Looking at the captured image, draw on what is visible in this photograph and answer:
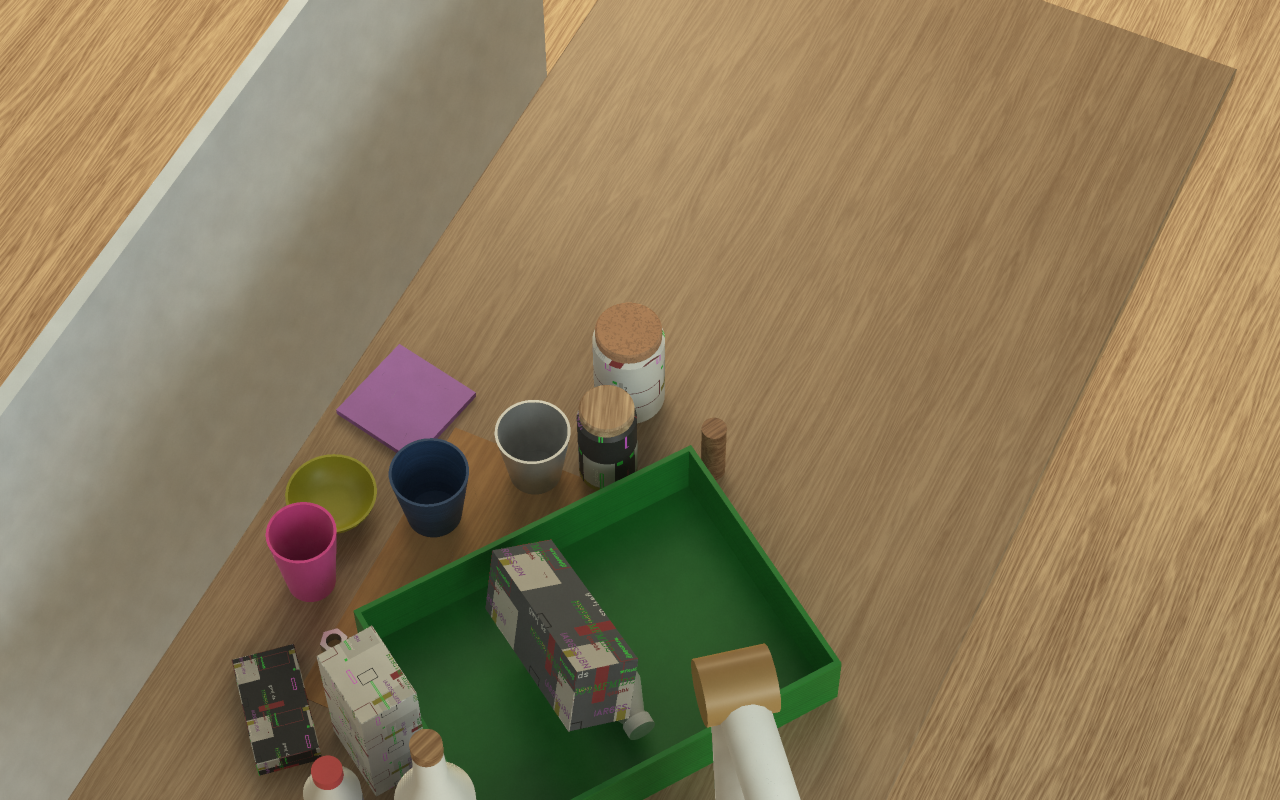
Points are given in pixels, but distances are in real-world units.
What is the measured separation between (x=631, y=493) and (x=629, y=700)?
30.3 cm

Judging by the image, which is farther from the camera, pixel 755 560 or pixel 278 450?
pixel 278 450

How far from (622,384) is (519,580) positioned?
0.304 metres

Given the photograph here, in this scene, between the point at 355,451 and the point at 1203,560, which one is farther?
the point at 1203,560

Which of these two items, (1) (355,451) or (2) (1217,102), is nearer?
(1) (355,451)

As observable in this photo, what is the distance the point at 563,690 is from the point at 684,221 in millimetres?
714

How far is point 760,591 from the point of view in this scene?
2.787 m

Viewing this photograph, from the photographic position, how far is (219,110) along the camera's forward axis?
2920 mm

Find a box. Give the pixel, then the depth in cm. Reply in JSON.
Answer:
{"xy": [276, 709], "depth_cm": 269.0}

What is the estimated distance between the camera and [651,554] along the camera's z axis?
2.813 metres

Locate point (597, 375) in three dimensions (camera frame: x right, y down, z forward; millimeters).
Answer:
(-46, -27, 2856)

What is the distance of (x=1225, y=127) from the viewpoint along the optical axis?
4033 millimetres

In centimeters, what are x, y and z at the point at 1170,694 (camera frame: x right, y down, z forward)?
(70.5, 39.1, 350.8)

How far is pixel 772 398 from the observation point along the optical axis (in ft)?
9.596

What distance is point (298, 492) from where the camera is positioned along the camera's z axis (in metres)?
2.844

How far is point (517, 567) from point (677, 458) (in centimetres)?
24.7

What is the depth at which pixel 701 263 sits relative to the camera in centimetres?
302.6

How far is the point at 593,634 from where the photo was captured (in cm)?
256.9
